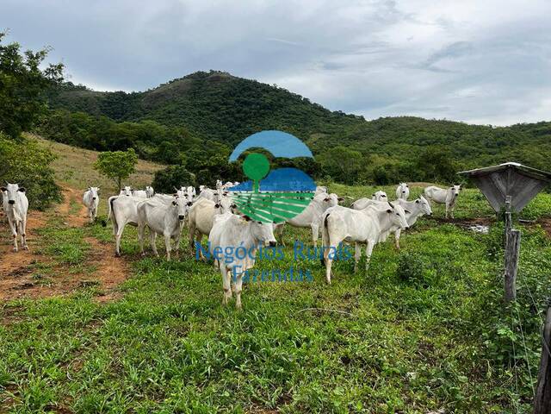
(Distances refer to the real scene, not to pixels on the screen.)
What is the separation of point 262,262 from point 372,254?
357 cm

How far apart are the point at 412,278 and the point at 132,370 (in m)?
5.97

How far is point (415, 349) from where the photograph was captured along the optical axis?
17.4ft

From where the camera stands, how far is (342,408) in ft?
13.0

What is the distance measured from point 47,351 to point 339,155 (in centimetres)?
4818

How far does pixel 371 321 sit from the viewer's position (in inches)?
246

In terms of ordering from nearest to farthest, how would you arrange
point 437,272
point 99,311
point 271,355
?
point 271,355, point 99,311, point 437,272

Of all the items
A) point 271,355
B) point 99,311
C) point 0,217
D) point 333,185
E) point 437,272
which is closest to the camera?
point 271,355

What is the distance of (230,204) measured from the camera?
33.7ft

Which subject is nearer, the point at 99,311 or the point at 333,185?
the point at 99,311

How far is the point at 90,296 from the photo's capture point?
7332 millimetres

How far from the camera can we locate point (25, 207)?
1223 cm

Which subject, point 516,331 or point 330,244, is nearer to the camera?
point 516,331

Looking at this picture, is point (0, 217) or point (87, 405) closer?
point (87, 405)

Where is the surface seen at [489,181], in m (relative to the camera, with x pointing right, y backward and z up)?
(3.28, -5.51, 0.39)

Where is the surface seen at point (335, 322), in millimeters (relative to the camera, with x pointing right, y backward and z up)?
(1028, -6188, -1975)

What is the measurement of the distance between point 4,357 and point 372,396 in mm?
4817

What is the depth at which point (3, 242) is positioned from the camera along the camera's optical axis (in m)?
12.2

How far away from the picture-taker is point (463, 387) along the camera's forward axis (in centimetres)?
435

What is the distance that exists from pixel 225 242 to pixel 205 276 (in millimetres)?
2038

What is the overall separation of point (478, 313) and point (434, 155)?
40583 millimetres

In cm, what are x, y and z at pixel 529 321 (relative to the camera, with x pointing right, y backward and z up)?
(349, -496, -157)

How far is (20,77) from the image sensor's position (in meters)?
16.6
